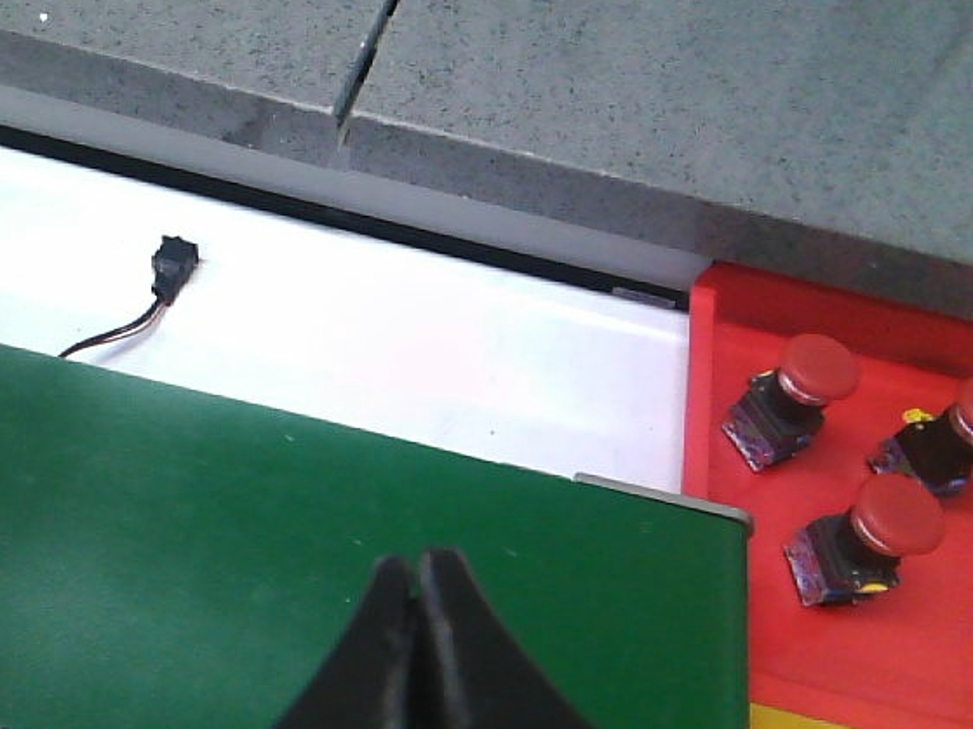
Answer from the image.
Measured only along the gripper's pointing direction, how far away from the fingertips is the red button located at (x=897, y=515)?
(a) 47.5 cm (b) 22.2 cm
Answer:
(b) 22.2 cm
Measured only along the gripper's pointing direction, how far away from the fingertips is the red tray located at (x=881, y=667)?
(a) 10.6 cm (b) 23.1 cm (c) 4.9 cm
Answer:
(b) 23.1 cm
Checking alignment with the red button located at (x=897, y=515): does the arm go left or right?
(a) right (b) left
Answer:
(a) right
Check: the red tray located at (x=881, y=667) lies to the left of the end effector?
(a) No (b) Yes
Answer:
(a) No
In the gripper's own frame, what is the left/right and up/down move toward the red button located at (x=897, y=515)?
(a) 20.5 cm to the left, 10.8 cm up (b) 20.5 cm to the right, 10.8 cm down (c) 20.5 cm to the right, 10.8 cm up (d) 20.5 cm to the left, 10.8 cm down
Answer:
(b) 20.5 cm to the right, 10.8 cm down
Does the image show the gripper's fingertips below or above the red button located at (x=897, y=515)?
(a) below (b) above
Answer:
(a) below
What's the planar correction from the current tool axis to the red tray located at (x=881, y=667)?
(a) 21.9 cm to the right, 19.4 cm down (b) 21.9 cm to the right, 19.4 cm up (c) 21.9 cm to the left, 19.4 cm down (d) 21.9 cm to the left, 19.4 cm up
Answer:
(a) 21.9 cm to the right, 19.4 cm down
